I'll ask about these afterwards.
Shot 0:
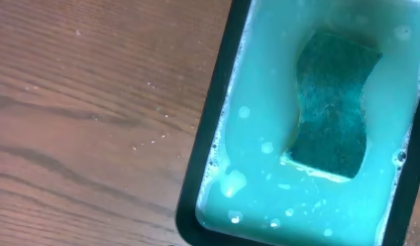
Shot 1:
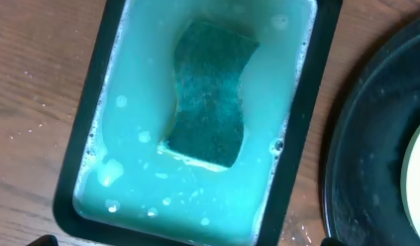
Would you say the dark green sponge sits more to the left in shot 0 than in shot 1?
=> No
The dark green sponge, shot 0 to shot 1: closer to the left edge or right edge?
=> Left edge
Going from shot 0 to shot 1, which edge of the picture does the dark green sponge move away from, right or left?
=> Right
